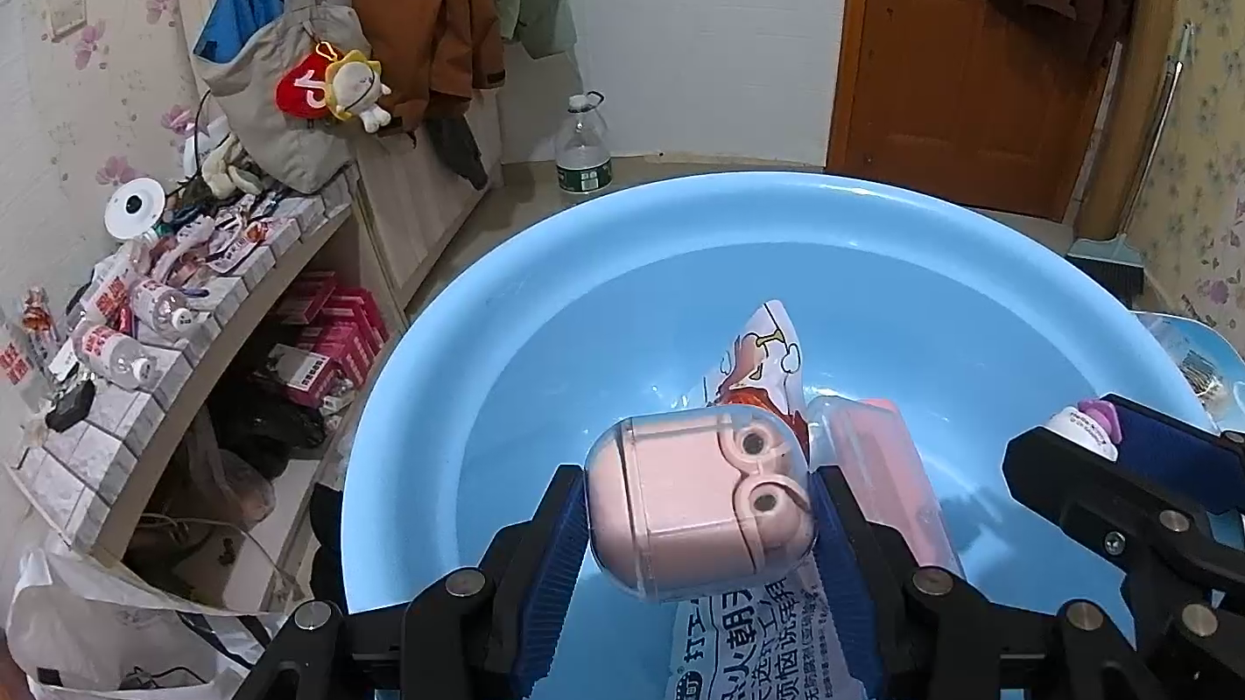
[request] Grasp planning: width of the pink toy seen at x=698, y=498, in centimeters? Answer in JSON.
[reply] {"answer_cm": 4.4}
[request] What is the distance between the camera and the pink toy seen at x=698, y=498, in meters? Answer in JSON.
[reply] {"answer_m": 0.101}
